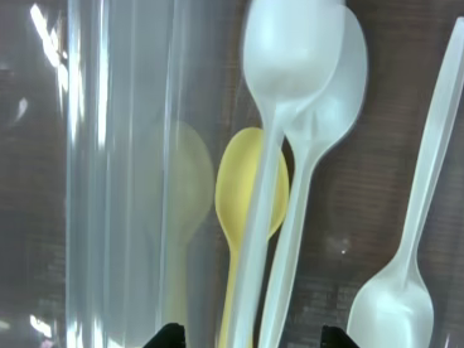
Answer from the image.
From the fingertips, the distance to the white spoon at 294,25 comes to 13 cm.
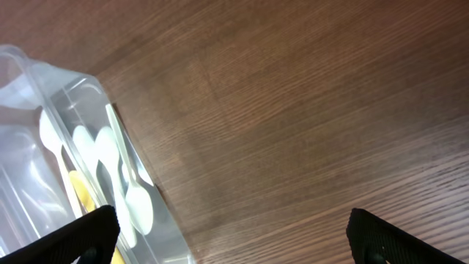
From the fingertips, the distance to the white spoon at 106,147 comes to 27 cm.
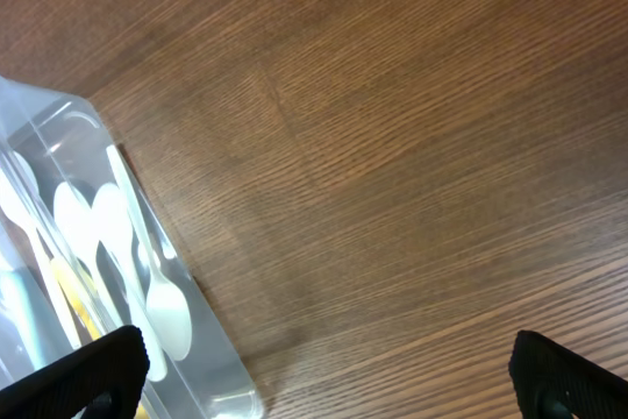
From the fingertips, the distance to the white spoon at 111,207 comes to 26 cm.
